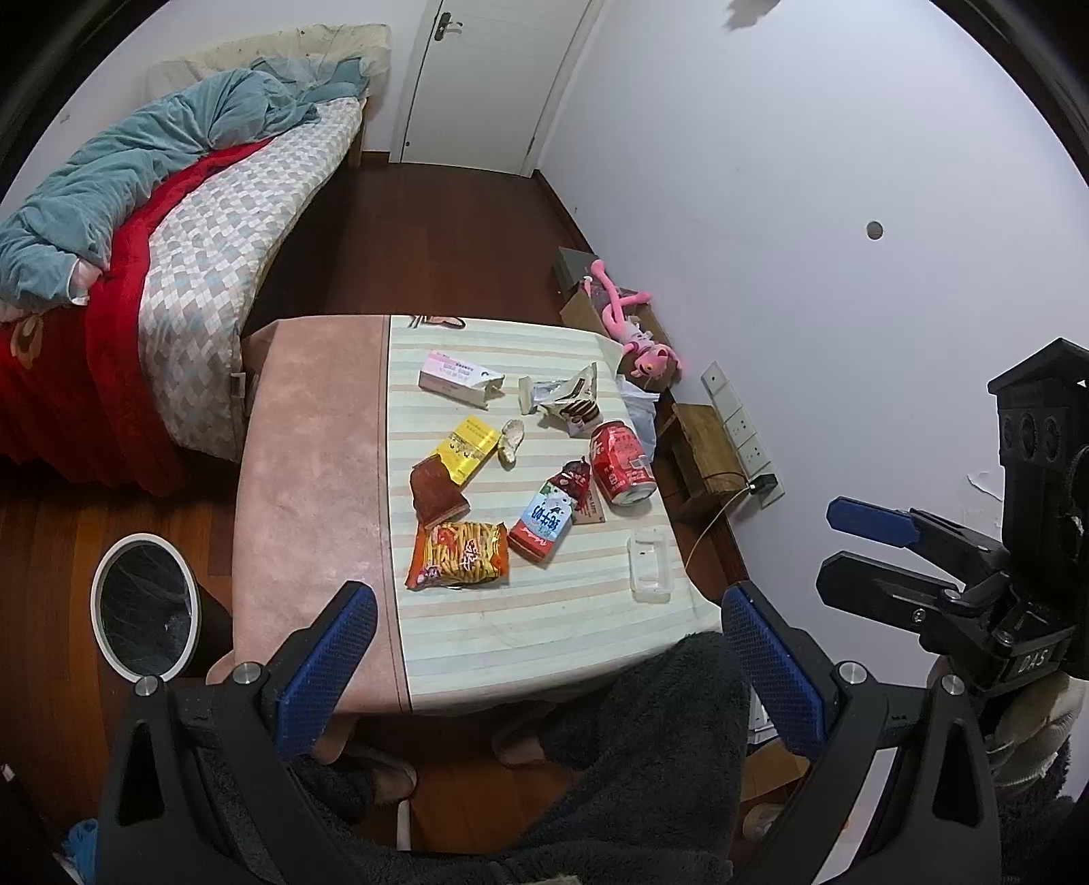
If I nudge the power strip closer to the cookie wrapper at [565, 402], which way does it travel in the photo, right or left? Return JSON. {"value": "left"}
If this photo were flipped top-to-bottom, would the brown wrapper at [436, 489] appear to the right or left of the power strip? Return JSON. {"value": "left"}
